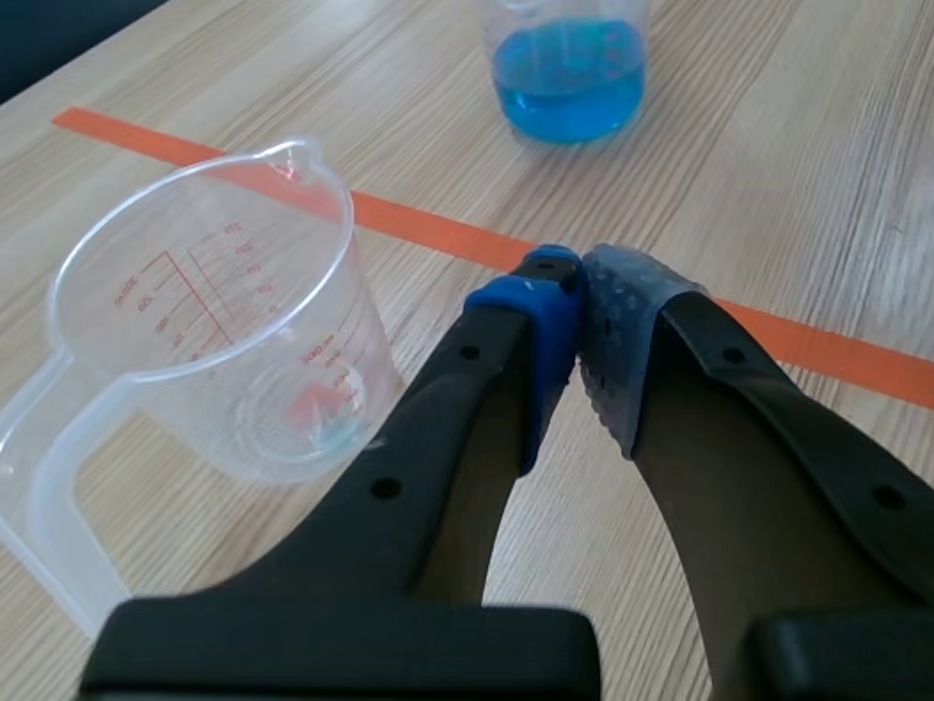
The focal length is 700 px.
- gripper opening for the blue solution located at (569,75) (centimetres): 7.2
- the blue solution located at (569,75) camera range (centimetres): 32.3
